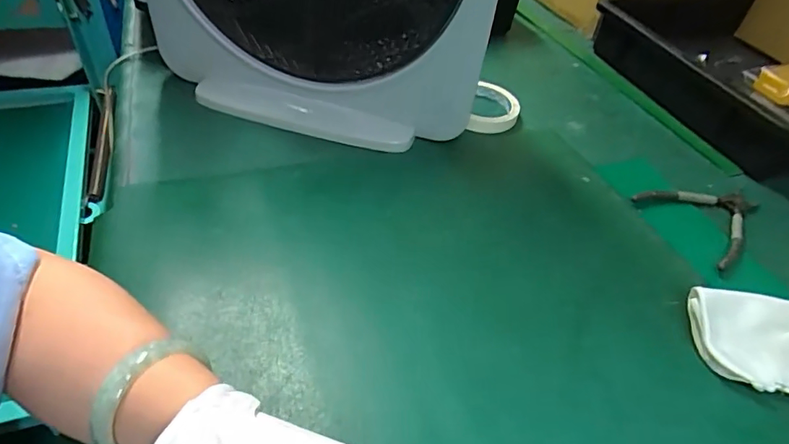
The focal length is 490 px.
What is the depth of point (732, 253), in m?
0.512
